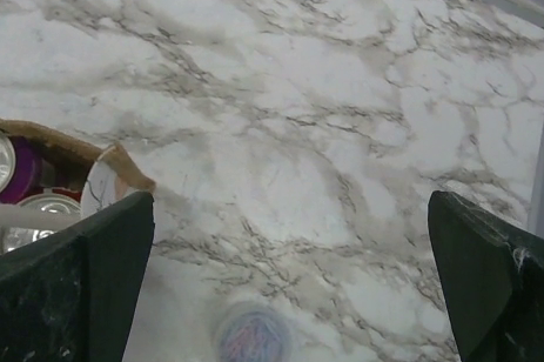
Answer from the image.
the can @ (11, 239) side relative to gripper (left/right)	left
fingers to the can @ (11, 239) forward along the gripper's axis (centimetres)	5.2
